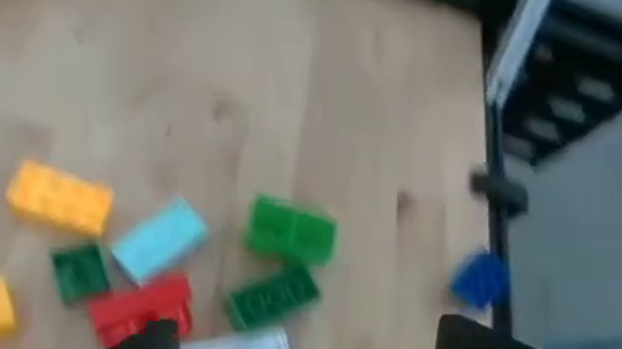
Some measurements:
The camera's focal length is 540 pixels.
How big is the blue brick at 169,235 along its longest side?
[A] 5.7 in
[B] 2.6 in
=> [B]
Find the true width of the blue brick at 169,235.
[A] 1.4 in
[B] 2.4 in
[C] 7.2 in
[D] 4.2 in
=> [A]
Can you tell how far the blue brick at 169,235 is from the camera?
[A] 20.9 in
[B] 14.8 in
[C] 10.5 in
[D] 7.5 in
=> [B]
